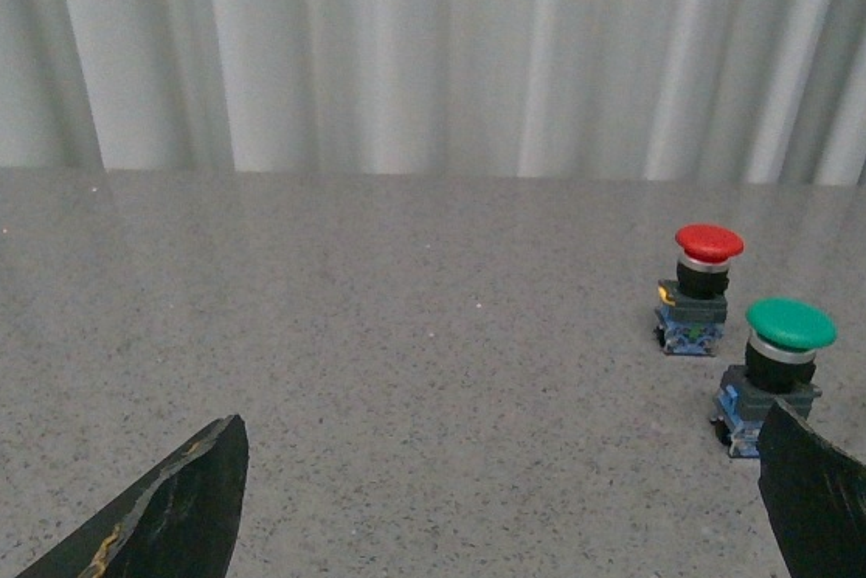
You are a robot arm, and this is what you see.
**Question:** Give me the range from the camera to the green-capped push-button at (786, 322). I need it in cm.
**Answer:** 28.2cm

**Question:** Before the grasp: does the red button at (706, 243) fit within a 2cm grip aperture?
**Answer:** no

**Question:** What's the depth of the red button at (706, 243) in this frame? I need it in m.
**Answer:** 0.353m

